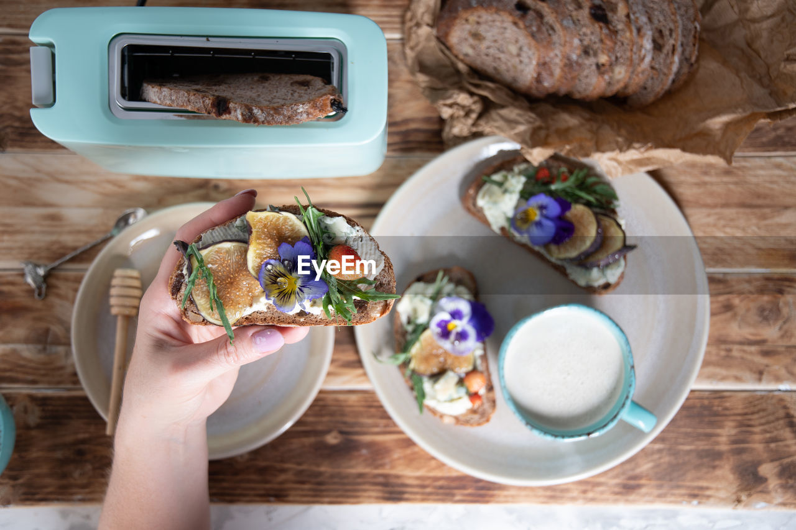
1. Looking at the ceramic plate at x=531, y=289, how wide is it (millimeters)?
Around 269 millimeters across.
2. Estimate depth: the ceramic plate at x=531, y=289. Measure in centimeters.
Somewhere near 49.3 centimeters.
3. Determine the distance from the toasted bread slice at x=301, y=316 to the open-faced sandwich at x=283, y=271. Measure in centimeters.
Best guess: 5.4 centimeters.
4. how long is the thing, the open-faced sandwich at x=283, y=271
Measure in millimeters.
I'd put the open-faced sandwich at x=283, y=271 at 129 millimeters.
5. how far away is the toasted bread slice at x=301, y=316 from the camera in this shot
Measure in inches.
It's roughly 14.9 inches from the lens.
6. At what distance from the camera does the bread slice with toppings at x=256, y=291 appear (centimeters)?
About 34.9 centimeters.
